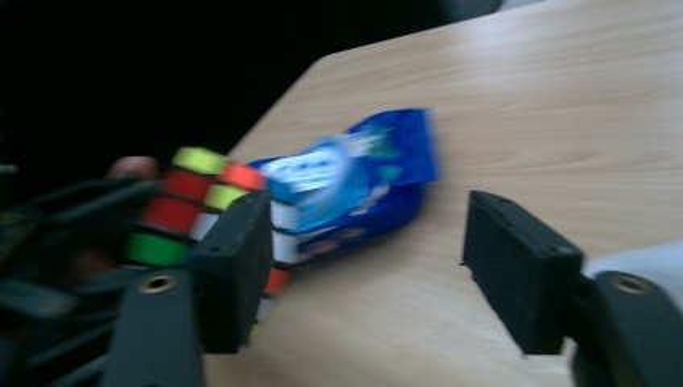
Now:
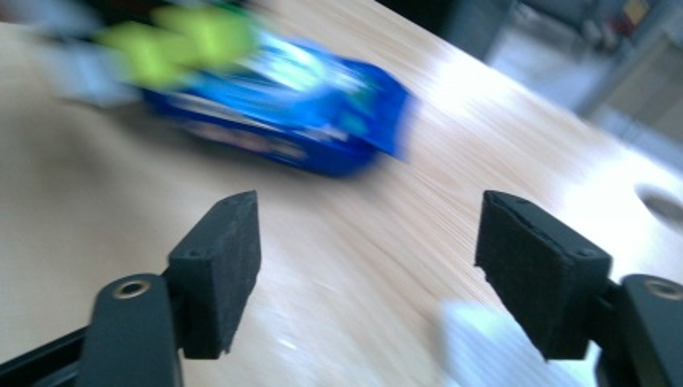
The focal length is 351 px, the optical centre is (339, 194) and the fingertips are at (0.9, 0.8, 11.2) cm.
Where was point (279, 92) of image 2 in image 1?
[320, 194]
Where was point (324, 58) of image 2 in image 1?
[336, 141]
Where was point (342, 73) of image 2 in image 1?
[356, 140]
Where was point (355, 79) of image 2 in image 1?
[367, 138]
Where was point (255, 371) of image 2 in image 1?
out of view
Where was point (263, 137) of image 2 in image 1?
[328, 239]
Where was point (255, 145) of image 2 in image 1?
[330, 247]
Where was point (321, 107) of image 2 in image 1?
[356, 180]
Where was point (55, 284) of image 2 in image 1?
out of view
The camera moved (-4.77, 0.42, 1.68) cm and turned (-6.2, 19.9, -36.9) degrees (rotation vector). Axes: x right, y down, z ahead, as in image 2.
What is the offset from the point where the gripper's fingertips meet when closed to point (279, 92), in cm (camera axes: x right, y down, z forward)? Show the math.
In image 1: (320, 194)
Lens distortion: small
With the camera's turn undone = (320, 194) rotated by (6.2, -19.9, 36.9) degrees = (215, 104)
Shift in x = 215 - 279 = -64 px
Pixels from centre = 215 - 339 = -124 px
Depth = (focal length · move right - pixels from centre · move ahead) / shift = (351 · (-4.77) - (-124) · 1.68) / (-64) = (-1674.27 - (-208.32)) / (-64) = -1465.95 / (-64) = 22.9 cm
Right of the camera = (x - centre x) · depth / focal length = (279 - 339) · 22.9 / 351 = -3.9 cm
Down from the camera = (y - centre y) · depth / focal length = (92 - 194) · 22.9 / 351 = -6.7 cm
From the fingertips = (right, down, depth) - fingertips = (-3.9, -6.7, 22.9) - (0.9, 0.8, 11.2) = (-4.8, -7.5, 11.7) cm
Would the fingertips close on that exact spot? no
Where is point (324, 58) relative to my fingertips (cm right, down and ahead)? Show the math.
In image 1: (336, 141)
Lens distortion: small
With the camera's turn undone = (336, 141) rotated by (6.2, -19.9, 36.9) degrees = (265, 70)
Shift in x = 265 - 324 = -59 px
Pixels from centre = 265 - 339 = -74 px
Depth = (focal length · move right - pixels from centre · move ahead) / shift = (351 · (-4.77) - (-74) · 1.68) / (-59) = (-1674.27 - (-124.32)) / (-59) = -1549.95 / (-59) = 26.3 cm
Right of the camera = (x - centre x) · depth / focal length = (324 - 339) · 26.3 / 351 = -1.1 cm
Down from the camera = (y - centre y) · depth / focal length = (58 - 194) · 26.3 / 351 = -10.2 cm
From the fingertips = (right, down, depth) - fingertips = (-1.1, -10.2, 26.3) - (0.9, 0.8, 11.2) = (-2.0, -11.0, 15.1) cm
Would the fingertips close on that exact spot? no
